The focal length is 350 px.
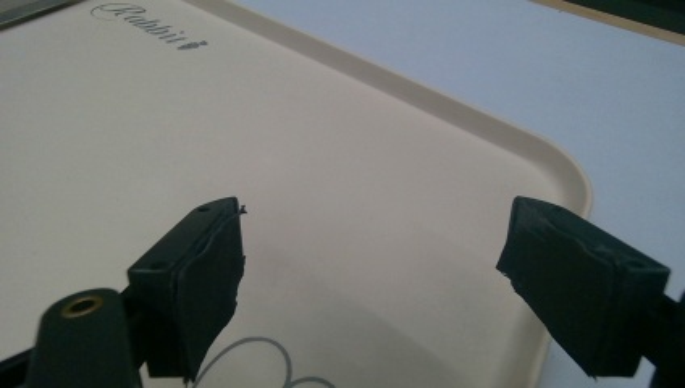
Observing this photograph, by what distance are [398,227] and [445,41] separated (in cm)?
19.3

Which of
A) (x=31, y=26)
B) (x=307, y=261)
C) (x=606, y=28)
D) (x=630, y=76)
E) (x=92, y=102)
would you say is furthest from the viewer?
(x=606, y=28)

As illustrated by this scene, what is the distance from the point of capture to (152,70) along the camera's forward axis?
21.6 cm

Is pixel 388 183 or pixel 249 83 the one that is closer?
pixel 388 183

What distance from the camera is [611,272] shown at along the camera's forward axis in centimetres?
6.3

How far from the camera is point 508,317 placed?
13.2cm

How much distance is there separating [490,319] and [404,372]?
40 mm

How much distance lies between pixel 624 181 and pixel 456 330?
141mm

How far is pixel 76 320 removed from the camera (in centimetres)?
5.5

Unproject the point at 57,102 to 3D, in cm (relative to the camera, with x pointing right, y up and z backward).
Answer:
(-15.5, 5.0, -19.0)

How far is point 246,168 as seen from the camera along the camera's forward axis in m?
0.17

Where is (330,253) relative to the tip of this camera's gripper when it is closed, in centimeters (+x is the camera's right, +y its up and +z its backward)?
(-1.4, -1.8, -3.2)

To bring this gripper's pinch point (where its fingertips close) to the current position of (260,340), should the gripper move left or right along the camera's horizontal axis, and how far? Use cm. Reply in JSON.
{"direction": "left", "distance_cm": 3.7}

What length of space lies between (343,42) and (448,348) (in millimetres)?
221

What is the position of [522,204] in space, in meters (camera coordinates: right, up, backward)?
(0.045, -0.003, -0.087)

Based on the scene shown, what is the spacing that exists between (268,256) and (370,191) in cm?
5.7

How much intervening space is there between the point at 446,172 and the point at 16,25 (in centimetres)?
29.7

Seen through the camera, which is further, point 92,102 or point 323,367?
point 92,102

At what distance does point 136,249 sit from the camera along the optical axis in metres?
0.14

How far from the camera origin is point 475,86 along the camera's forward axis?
0.787 feet

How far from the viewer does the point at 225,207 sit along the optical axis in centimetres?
8.6

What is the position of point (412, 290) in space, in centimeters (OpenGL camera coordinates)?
(2.8, -3.8, -13.7)

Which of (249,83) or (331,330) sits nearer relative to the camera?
(331,330)

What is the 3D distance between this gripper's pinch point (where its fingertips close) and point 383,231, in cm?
4.3

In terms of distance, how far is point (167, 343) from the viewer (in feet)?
0.21

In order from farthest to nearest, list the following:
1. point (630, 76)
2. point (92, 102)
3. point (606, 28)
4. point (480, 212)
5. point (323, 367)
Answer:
point (606, 28)
point (630, 76)
point (92, 102)
point (480, 212)
point (323, 367)

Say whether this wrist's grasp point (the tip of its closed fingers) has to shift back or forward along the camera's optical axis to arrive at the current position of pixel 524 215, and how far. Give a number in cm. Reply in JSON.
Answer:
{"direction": "back", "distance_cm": 2.6}
